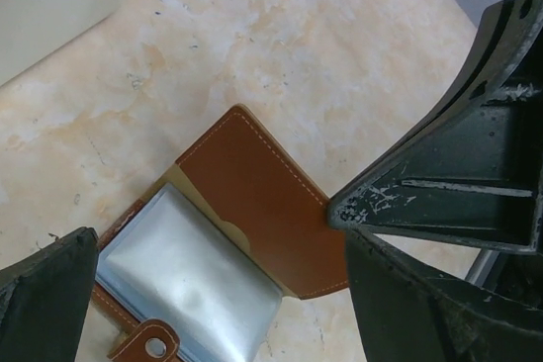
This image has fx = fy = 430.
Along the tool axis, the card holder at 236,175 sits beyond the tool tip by 0.056 m.
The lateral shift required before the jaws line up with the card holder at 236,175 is 0.009 m right.
